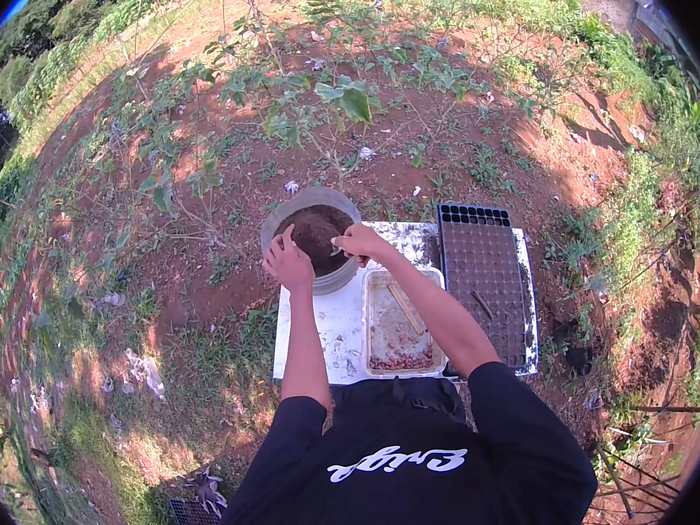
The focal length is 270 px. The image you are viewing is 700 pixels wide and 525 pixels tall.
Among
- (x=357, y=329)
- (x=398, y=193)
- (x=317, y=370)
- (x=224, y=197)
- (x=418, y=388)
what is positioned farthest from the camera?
(x=224, y=197)

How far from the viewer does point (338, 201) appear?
65.6cm

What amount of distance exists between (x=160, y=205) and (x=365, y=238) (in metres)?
0.493

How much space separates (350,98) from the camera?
0.406m

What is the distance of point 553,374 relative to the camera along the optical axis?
120.7 centimetres

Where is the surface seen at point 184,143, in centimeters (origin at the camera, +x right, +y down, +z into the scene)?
(-157.6, -115.7, 203.1)

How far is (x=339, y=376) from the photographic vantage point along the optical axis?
69.9cm

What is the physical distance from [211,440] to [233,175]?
1.938 m

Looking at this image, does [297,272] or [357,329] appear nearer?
[297,272]

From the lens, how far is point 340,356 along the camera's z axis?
2.356ft

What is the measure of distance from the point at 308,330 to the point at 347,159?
62.91 inches

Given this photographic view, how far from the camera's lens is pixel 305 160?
1.887 meters

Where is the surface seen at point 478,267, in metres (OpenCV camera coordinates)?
(0.387, 0.015, 0.742)

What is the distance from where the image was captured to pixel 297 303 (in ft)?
1.699

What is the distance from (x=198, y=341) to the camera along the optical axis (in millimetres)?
1458

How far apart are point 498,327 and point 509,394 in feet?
1.623

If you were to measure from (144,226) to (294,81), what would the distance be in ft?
6.595

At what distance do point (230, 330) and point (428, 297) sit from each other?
55.59 inches

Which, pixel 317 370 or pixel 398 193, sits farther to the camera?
pixel 398 193

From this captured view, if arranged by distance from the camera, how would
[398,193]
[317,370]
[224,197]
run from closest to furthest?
1. [317,370]
2. [398,193]
3. [224,197]

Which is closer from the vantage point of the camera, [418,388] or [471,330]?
[471,330]

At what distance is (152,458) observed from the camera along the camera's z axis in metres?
1.221

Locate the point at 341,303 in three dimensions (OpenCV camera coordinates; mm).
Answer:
(-24, 120, 774)
